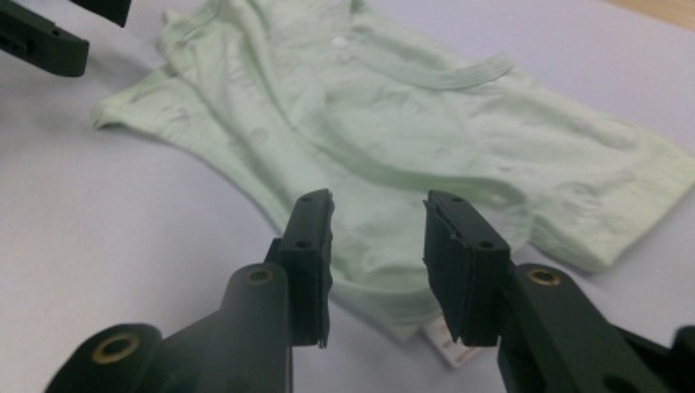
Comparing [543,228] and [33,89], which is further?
[33,89]

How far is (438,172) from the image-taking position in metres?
0.154

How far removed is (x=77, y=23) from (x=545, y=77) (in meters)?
0.313

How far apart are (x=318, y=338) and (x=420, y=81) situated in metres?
0.164

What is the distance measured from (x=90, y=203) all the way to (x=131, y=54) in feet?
0.393

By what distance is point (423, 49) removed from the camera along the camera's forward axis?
0.211 metres

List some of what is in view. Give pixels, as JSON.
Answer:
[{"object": "small white label", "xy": [448, 339]}]

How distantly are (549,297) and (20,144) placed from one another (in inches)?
9.46

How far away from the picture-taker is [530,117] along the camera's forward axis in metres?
0.182

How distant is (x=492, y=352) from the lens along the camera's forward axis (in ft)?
0.389

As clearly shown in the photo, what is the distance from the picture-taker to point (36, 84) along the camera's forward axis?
21.2 centimetres

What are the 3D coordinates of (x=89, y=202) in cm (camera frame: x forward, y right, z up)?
(15.7, -11.5, -0.3)

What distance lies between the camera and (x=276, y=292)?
2.42 inches

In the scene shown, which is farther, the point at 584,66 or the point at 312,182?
the point at 584,66

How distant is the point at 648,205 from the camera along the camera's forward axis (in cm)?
15.0

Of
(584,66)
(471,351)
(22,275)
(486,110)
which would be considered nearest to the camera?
(471,351)

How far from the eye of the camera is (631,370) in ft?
0.155

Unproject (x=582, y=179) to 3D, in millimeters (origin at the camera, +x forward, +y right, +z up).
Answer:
(158, 106, 7)
